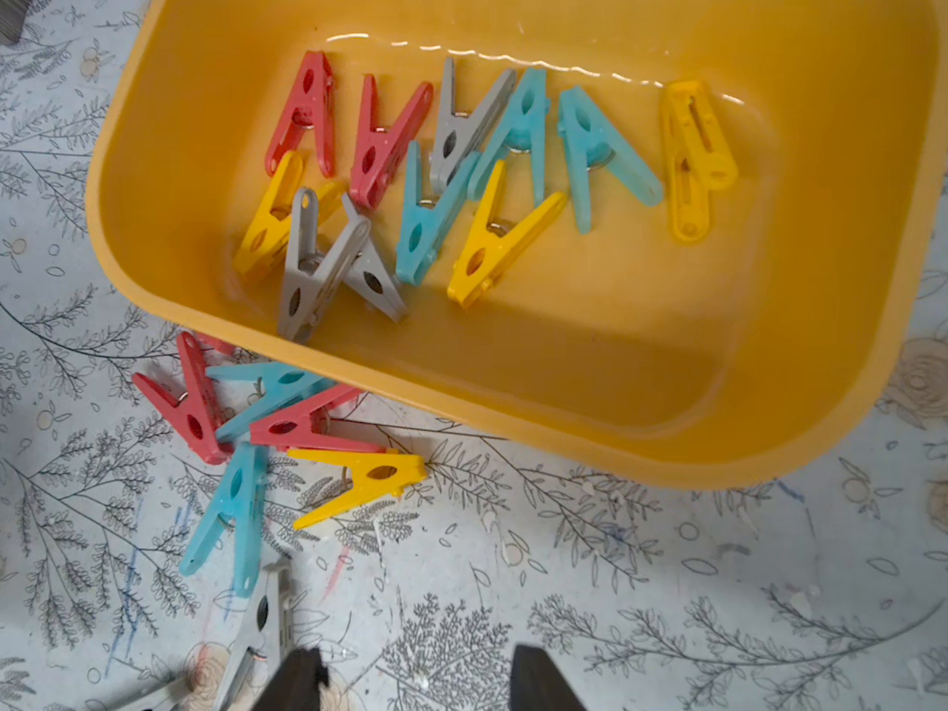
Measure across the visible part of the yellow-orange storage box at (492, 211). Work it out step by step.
Physical size ≈ 24.6 cm
Endpoints: (87, 211), (936, 211)
Size in the image = 936 − 87 = 849 px
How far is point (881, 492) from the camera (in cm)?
17.2
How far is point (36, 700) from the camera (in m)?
0.22
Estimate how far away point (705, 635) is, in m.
0.18
